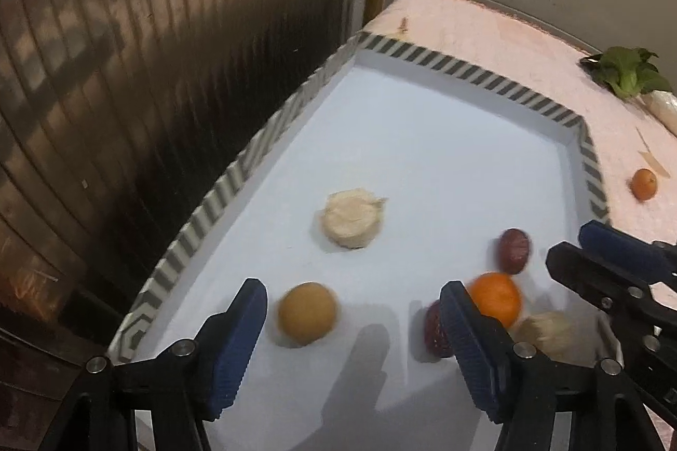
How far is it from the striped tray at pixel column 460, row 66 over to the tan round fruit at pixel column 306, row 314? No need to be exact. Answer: I get 0.24 m.
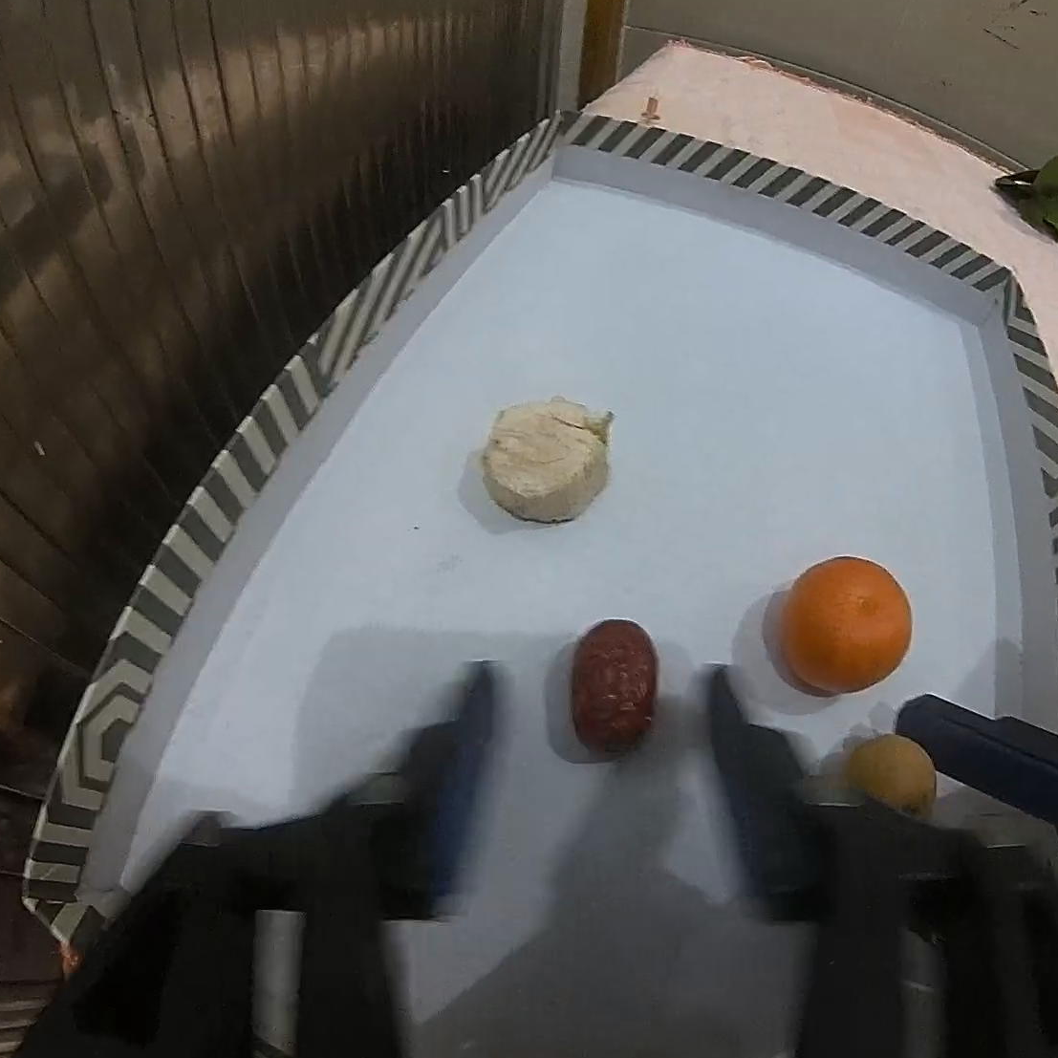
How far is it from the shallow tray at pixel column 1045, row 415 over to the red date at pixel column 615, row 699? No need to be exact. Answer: I get 0.19 m.
